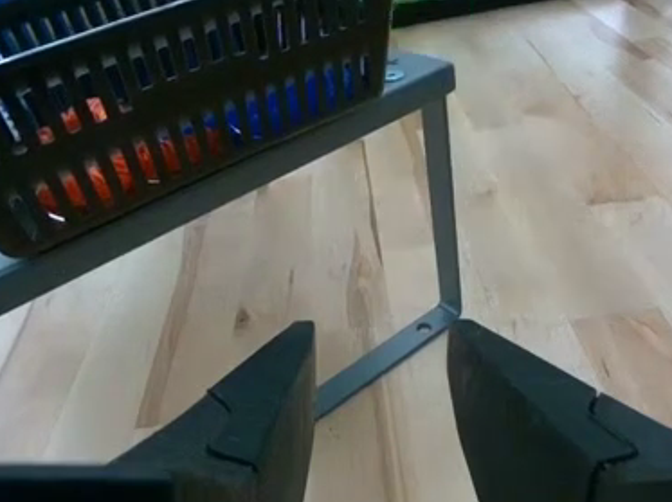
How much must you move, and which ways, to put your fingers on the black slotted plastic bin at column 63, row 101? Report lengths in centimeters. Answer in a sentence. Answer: The fingertips will meet the black slotted plastic bin after a gripper-frame move of 7.7 centimeters left, 3.8 centimeters up and 5.2 centimeters forward.
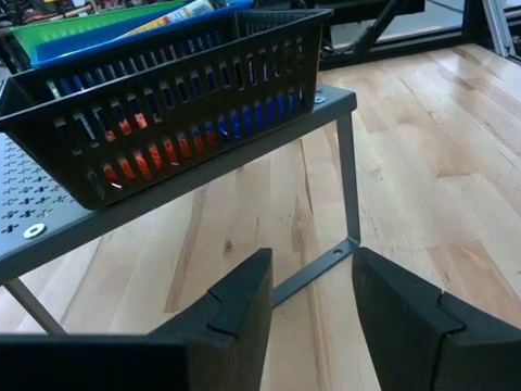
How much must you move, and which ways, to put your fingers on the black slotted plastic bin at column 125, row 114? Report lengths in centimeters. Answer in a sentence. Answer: The fingertips will meet the black slotted plastic bin after a gripper-frame move of 7.6 centimeters left, 3.9 centimeters up and 5.2 centimeters forward.
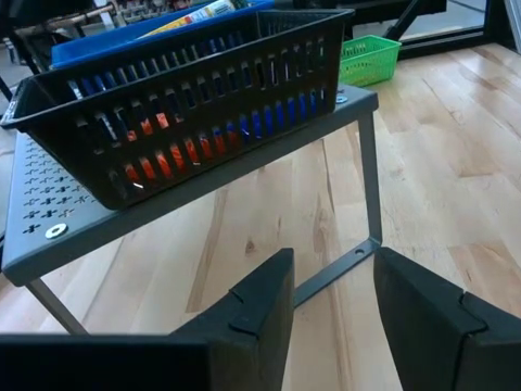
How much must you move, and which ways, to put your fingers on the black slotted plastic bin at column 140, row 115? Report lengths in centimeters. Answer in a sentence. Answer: The fingertips will meet the black slotted plastic bin after a gripper-frame move of 7.7 centimeters left, 3.8 centimeters up and 5.0 centimeters forward.
